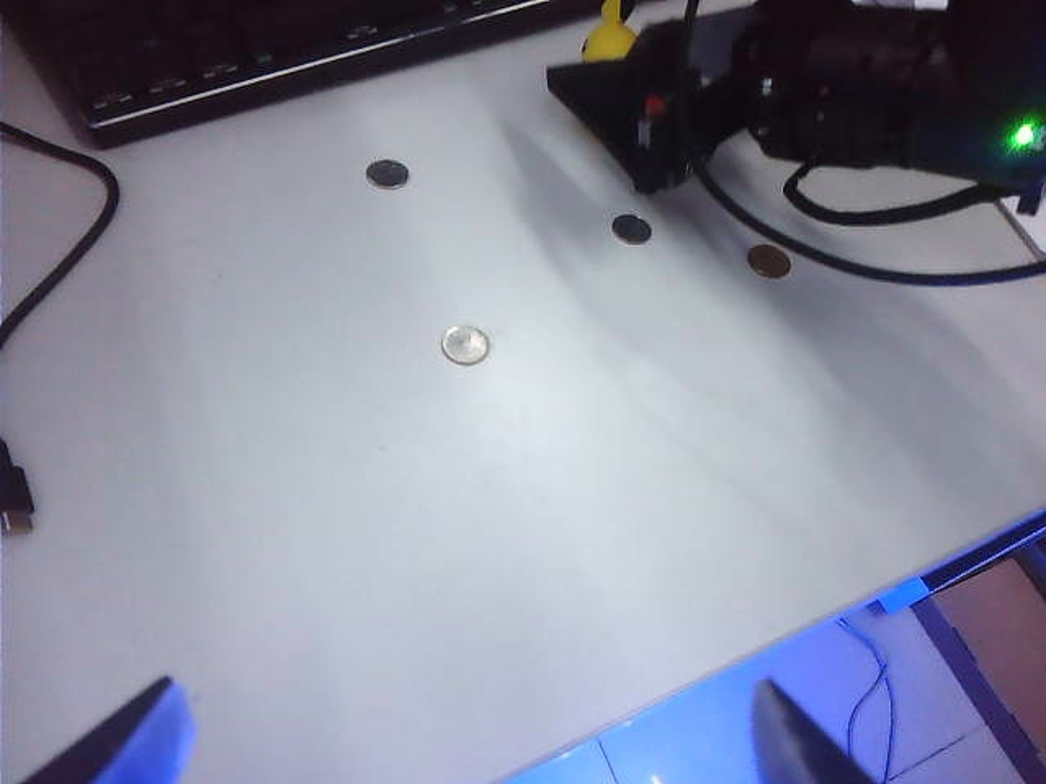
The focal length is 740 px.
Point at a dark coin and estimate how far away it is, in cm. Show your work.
Pixel: (631, 229)
Edges: (610, 230), (651, 230)
Size in pixels = 651 - 610 = 41 px
True size: about 1.9 cm
Distance = focal length * true size / size in pixels = 740 * 1.9 / 41 = 34.3 cm
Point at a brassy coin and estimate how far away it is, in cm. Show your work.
Pixel: (768, 262)
Edges: (747, 261), (790, 261)
Size in pixels = 790 - 747 = 43 px
True size: about 2.1 cm
Distance = focal length * true size / size in pixels = 740 * 2.1 / 43 = 36.1 cm
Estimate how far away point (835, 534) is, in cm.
27.2
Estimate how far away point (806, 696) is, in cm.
98.9
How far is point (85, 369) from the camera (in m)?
0.265
